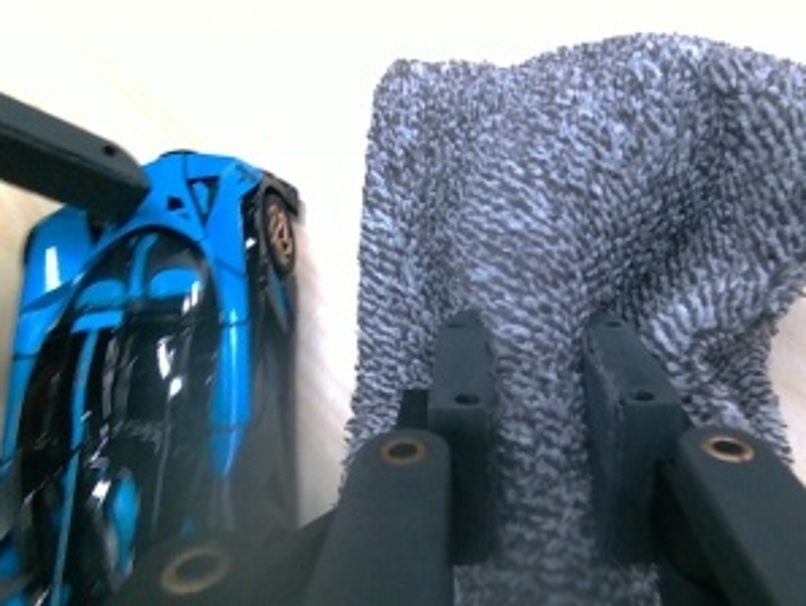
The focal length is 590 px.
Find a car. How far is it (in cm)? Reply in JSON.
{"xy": [147, 458], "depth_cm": 12.0}
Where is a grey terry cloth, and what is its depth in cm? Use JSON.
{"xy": [615, 177], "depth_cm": 10.1}
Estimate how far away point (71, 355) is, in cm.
12.7
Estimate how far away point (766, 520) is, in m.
0.056
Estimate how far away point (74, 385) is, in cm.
12.4
